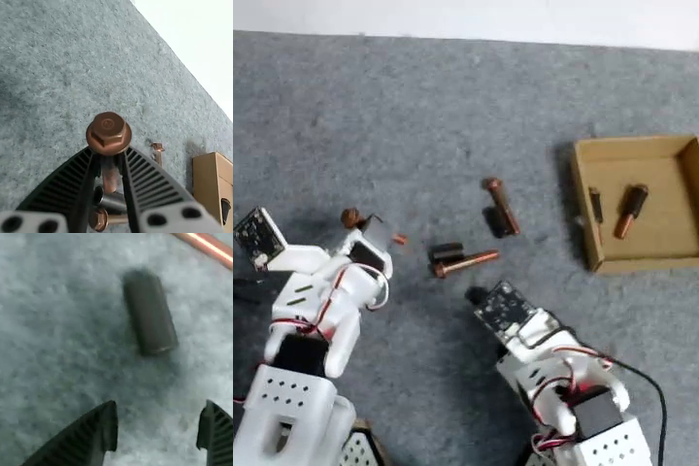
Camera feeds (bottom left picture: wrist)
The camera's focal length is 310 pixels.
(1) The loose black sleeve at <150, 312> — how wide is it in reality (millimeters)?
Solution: Roughly 18mm.
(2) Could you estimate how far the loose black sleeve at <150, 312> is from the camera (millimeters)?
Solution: Looks like 135mm.
